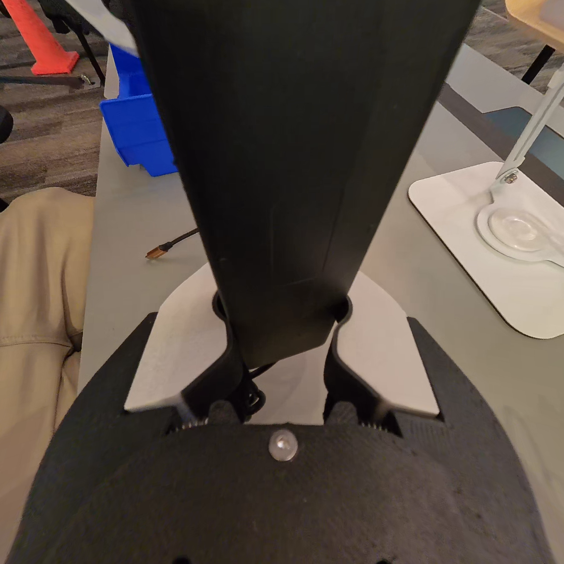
The point at (437, 136) is how far from the camera? I need it in cm.
37.4 cm
From the camera, how far is the point at (465, 365)? I need it in cm.
21.9 cm
What's the camera depth reading for the point at (16, 83)? I need it in cm.
187.7 cm
Pick the farther one: the point at (549, 31) or the point at (239, 283).
The point at (549, 31)
Not the pixel distance, the real one: how far is the point at (16, 83) from the point at (68, 230)? I need it in cm.
283.4 cm
Find the depth of the point at (68, 230). I need it in cm.
31.5 cm
